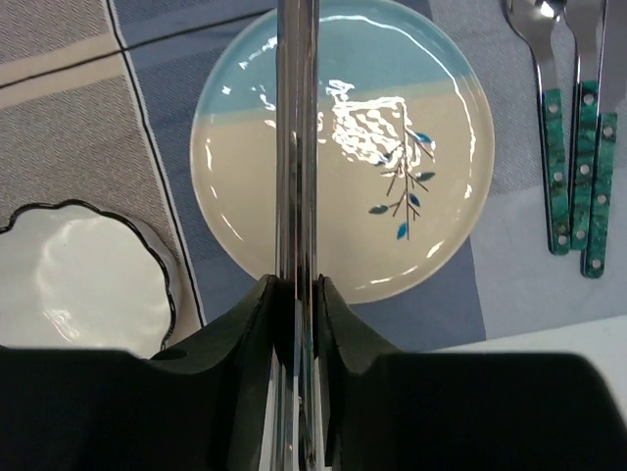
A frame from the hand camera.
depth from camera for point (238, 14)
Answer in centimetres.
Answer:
It's 25.9 centimetres away.
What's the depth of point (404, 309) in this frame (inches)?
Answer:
Estimated at 11.4 inches.
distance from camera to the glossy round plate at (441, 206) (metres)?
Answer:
Roughly 0.271 metres.
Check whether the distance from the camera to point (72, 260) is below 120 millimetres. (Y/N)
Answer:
N
